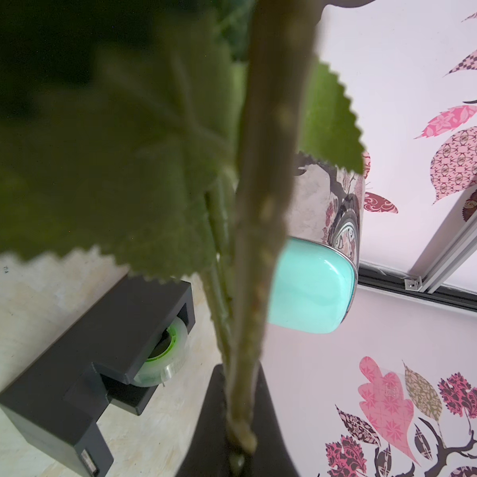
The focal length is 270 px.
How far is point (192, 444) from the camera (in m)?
0.064
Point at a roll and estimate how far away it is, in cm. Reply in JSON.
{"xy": [167, 357], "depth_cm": 18.0}
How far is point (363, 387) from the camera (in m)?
0.622
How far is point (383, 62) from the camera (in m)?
0.374
